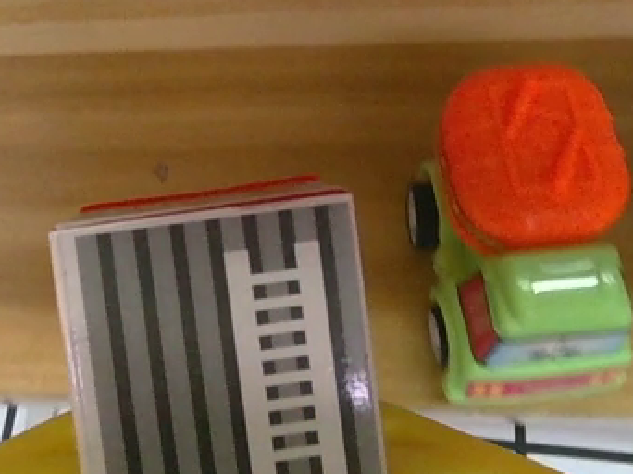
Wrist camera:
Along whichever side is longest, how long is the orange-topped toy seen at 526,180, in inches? 2 inches
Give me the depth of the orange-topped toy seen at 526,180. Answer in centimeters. 11 centimeters
